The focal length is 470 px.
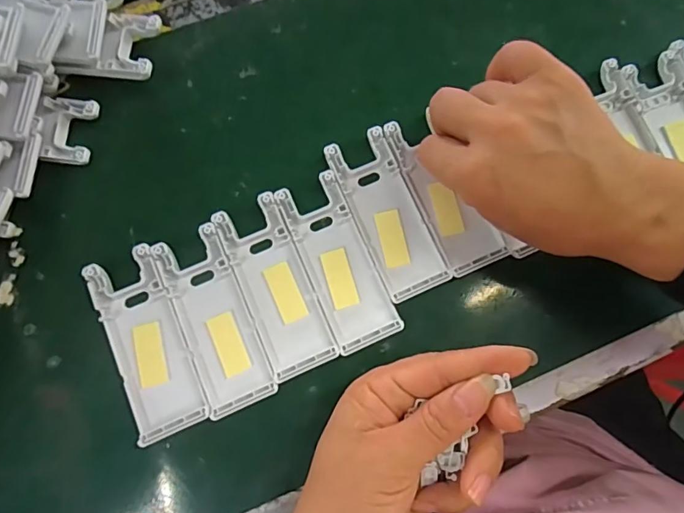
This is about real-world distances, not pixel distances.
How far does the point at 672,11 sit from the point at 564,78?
0.18m

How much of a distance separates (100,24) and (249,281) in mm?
184

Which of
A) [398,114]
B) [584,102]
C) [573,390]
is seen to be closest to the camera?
[584,102]

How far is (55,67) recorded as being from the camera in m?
0.29

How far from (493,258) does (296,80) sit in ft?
0.56

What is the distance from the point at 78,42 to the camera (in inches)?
12.04

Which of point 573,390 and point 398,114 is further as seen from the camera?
point 398,114

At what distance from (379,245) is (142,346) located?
149 millimetres

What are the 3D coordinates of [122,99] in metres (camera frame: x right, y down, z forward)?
(-0.140, -0.102, 0.317)

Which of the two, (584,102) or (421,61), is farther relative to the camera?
(421,61)

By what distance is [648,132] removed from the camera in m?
0.29

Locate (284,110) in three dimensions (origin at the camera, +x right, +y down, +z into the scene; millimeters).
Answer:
(-37, -96, 311)

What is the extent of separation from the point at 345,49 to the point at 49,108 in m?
0.19

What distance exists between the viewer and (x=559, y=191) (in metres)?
0.20

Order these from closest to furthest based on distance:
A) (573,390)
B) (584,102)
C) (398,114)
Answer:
(584,102), (573,390), (398,114)

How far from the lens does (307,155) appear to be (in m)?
0.30

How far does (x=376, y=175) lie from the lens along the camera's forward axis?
29.9cm

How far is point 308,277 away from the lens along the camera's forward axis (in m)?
0.29

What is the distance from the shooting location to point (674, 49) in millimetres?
290

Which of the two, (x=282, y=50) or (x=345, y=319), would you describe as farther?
(x=282, y=50)

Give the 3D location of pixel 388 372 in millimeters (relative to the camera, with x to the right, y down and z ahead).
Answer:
(24, 57, 235)

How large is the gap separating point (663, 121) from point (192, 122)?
1.011ft

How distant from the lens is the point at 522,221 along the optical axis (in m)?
0.22
